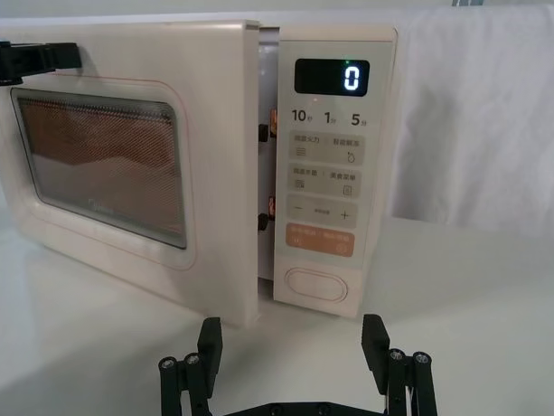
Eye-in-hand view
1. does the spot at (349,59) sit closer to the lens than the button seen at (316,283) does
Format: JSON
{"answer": true}
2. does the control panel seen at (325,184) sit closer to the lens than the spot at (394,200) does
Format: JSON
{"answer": true}
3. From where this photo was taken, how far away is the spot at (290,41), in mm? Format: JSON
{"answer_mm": 253}
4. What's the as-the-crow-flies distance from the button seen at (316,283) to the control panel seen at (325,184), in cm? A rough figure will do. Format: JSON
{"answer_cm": 10}
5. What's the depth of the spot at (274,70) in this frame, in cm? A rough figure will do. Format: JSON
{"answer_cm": 27}
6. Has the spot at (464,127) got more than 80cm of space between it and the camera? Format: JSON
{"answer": false}
